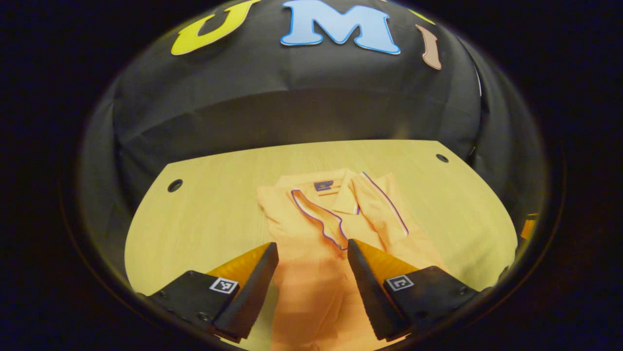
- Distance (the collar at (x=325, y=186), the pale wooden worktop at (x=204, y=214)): 25.9 cm
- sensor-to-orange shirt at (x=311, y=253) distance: 18.8 cm
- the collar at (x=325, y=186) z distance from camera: 30.7 cm
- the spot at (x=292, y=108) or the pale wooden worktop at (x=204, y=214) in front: the pale wooden worktop at (x=204, y=214)
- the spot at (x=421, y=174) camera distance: 33.9 cm
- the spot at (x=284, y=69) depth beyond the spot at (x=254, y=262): 24.2 cm
